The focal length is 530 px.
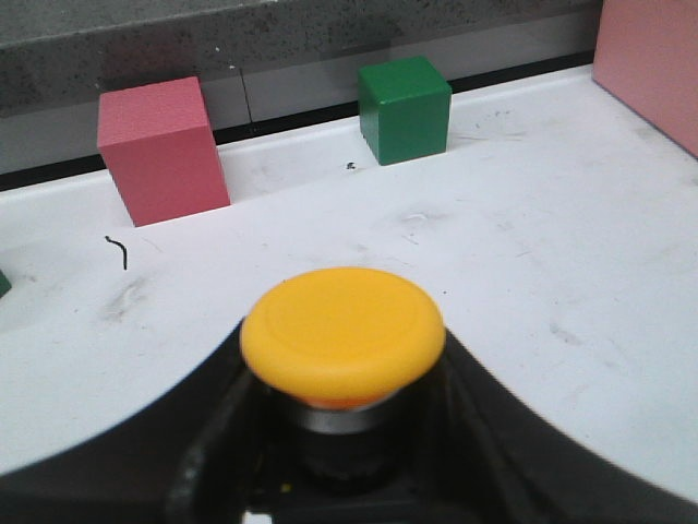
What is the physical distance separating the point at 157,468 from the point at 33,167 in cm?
37.4

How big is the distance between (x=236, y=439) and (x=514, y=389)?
18.5 cm

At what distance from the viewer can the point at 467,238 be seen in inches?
12.18

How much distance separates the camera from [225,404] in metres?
0.080

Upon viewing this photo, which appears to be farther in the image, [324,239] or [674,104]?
[674,104]

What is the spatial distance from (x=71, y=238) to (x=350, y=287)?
0.276 m

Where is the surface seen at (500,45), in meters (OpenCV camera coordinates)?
(0.115, -0.147, 0.411)

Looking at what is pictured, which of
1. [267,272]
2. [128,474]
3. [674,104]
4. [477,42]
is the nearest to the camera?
[128,474]

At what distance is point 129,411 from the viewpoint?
0.241 m

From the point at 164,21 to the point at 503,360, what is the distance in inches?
10.71

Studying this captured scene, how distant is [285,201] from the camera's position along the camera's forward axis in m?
0.342

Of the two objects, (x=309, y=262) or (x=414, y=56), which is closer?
(x=309, y=262)

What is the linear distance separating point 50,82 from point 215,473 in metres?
0.330

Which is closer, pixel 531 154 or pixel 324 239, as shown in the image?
pixel 324 239

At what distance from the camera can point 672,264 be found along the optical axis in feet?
0.941

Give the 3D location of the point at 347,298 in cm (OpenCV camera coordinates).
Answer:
(0.0, 1.2, 10.6)

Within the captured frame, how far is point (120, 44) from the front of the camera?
32.6 centimetres

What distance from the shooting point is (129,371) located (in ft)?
0.841

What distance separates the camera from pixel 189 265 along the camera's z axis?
0.305m

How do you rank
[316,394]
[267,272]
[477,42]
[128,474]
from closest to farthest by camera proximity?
[128,474]
[316,394]
[267,272]
[477,42]

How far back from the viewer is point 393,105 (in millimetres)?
334

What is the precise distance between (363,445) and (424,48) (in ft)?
1.139

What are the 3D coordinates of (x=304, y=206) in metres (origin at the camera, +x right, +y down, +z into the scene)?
(-0.028, -0.019, 0.337)
